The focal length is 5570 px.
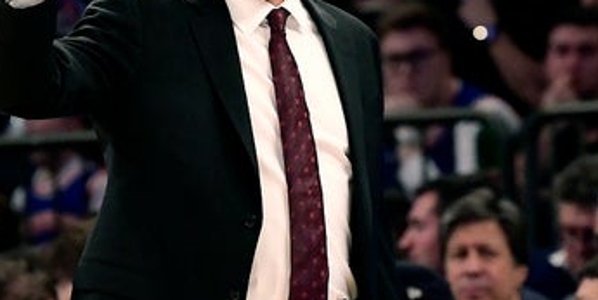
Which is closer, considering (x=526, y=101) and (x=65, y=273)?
(x=65, y=273)

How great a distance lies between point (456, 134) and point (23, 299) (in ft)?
11.1

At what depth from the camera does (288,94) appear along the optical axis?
11594 mm

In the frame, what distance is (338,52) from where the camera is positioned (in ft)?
38.9

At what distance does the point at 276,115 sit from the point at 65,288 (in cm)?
785

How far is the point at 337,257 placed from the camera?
11.6 meters

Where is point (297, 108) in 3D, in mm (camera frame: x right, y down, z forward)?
(-4, -86, 11579)

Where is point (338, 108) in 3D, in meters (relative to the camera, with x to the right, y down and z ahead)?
(0.08, -0.09, 11.80)

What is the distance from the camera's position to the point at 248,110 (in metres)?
11.5

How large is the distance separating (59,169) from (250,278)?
12167 mm

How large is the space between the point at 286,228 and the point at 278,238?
0.03 m

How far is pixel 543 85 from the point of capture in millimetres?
23088

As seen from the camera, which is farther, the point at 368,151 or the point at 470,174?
the point at 470,174

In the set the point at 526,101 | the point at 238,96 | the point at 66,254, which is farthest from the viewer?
the point at 526,101

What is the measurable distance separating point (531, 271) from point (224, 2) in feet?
28.8

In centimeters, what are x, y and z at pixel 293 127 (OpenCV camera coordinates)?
(-1, -5, 1155)

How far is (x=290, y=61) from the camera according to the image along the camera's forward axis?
38.4 ft

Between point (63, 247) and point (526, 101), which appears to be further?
point (526, 101)

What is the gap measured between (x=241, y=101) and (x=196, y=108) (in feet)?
0.37

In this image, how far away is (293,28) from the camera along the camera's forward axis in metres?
11.8

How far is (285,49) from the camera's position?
11.7 meters

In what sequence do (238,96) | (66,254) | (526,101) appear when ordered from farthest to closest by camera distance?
(526,101)
(66,254)
(238,96)

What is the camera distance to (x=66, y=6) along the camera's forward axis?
84.8ft
